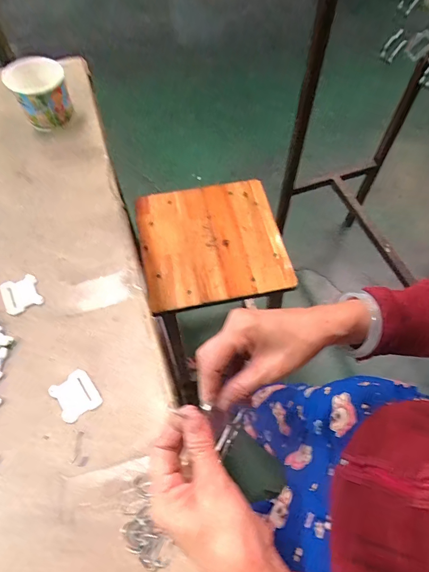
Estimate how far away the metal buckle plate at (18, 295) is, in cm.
47.8
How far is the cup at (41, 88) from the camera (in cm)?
58.2
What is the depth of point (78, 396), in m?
0.42
